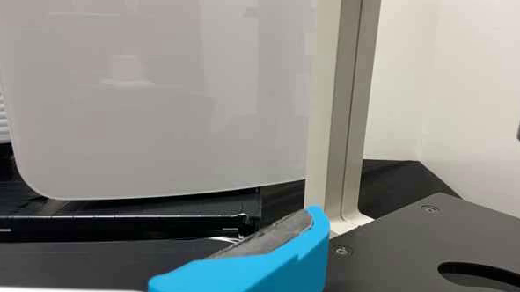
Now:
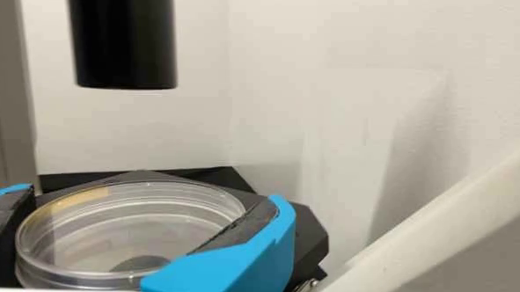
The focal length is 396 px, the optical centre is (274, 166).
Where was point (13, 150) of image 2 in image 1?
[341, 186]
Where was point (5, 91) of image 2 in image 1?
[345, 134]
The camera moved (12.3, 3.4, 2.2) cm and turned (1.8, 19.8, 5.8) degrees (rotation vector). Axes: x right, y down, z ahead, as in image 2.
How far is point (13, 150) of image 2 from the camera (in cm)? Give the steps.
Match in image 1: (341, 186)
Lens distortion: small
Corrected for the turn = (341, 186) rotated by (-1.8, -19.8, -5.8) degrees = (205, 199)
Shift in x = 205 - 13 = 192 px
Pixels from centre = 205 - 274 = -69 px
Depth = (focal length * move right - pixels from centre * move ahead) / shift = (396 * 12.3 - (-69) * 2.2) / 192 = (4870.8 - (-151.8)) / 192 = 5022.6 / 192 = 26.2 cm
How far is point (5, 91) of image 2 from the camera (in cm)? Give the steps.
Match in image 1: (345, 134)
Lens distortion: small
Corrected for the turn = (345, 134) rotated by (-1.8, -19.8, -5.8) degrees = (204, 147)
Shift in x = 204 - 5 = 199 px
Pixels from centre = 204 - 274 = -70 px
Depth = (focal length * move right - pixels from centre * move ahead) / shift = (396 * 12.3 - (-70) * 2.2) / 199 = (4870.8 - (-154)) / 199 = 5024.8 / 199 = 25.3 cm
